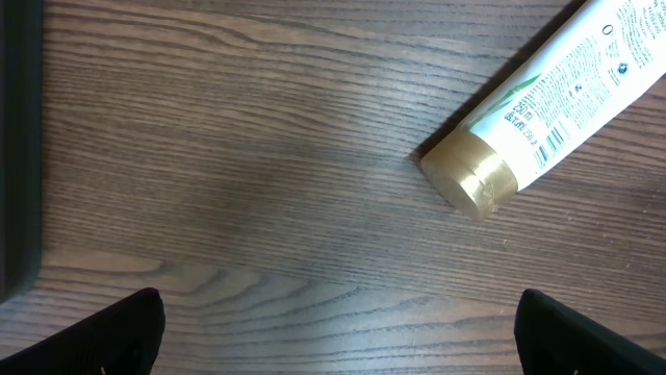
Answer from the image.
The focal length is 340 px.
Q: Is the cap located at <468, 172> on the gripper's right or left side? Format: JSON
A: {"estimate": "right"}
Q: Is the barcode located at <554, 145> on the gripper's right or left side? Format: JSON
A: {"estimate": "right"}
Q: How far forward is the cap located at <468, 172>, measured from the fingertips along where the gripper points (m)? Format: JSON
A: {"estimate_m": 0.086}
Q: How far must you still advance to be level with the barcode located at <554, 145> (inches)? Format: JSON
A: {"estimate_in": 3.7}
